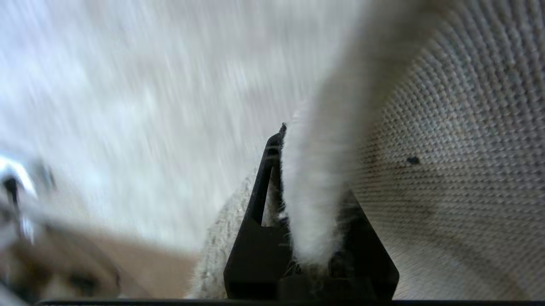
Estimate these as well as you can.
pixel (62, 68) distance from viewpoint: 0.324 m
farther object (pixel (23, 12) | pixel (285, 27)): Pixel (23, 12)
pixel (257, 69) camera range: 0.226 m
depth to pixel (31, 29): 0.309 m
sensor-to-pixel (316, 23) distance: 0.189 m
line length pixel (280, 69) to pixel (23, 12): 0.303 m
